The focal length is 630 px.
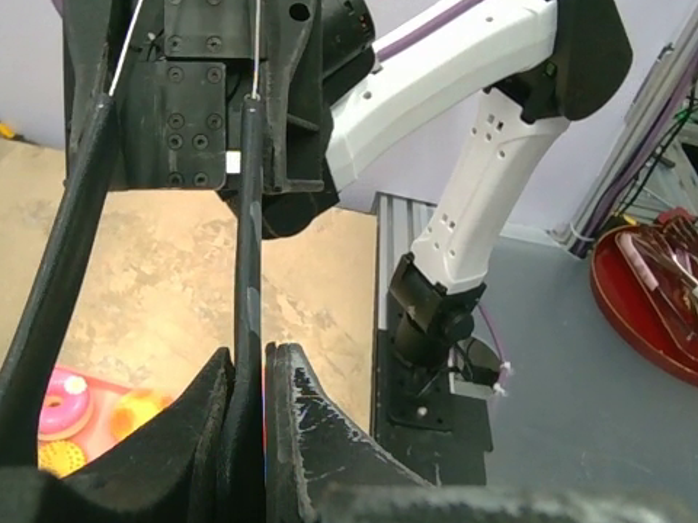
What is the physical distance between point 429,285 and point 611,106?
15.65 inches

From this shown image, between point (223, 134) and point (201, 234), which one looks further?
point (201, 234)

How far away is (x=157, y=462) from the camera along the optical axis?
0.257ft

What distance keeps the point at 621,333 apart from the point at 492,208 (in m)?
0.381

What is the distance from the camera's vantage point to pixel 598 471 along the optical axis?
0.673m

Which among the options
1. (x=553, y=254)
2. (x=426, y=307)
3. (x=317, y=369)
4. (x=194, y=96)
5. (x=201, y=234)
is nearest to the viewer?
(x=194, y=96)

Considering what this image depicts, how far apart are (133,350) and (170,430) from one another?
0.599 meters

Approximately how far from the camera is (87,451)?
0.550 m

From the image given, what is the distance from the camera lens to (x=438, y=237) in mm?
592

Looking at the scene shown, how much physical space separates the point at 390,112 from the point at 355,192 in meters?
0.553

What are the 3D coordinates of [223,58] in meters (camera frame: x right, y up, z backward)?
(-0.047, 0.075, -0.227)

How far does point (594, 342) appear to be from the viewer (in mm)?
817

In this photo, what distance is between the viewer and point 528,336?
31.45 inches

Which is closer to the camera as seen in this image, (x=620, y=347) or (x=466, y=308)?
(x=466, y=308)

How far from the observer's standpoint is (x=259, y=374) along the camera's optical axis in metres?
0.120

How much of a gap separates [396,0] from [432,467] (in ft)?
1.730

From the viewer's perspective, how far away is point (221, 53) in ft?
0.738

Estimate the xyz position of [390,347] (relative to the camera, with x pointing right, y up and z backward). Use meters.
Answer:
(0.045, -0.098, -0.720)

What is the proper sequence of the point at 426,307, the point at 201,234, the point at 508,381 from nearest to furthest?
the point at 426,307 < the point at 508,381 < the point at 201,234

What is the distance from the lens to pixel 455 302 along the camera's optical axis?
614mm

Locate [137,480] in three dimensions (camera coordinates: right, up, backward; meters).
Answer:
(-0.024, -0.025, -0.070)

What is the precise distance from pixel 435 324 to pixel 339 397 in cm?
13.3

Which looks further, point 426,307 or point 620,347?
point 620,347
